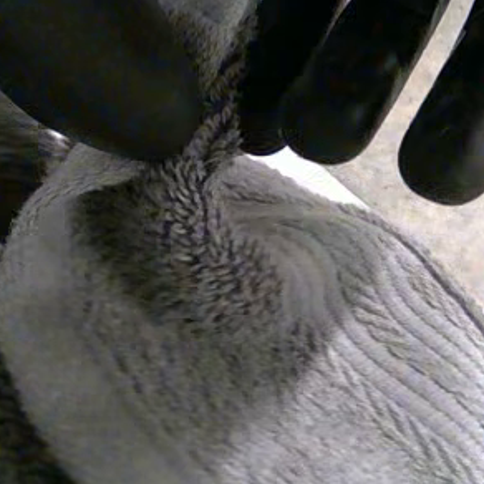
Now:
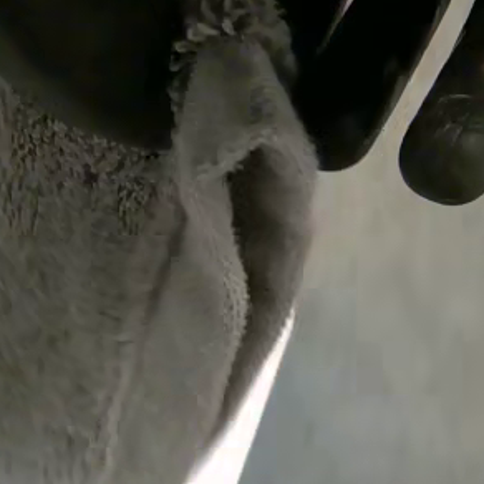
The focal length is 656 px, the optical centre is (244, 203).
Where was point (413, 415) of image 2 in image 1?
out of view
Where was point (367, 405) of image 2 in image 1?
out of view
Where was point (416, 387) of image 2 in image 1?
out of view
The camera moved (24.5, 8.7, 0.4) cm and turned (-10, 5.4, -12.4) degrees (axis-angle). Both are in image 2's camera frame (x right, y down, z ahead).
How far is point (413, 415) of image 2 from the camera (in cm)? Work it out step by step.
Match in image 1: out of view, so can't triangulate
Depth by eye ≈ 65.0 cm
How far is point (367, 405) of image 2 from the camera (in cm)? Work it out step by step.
Match in image 1: out of view, so can't triangulate
Depth by eye ≈ 66.1 cm
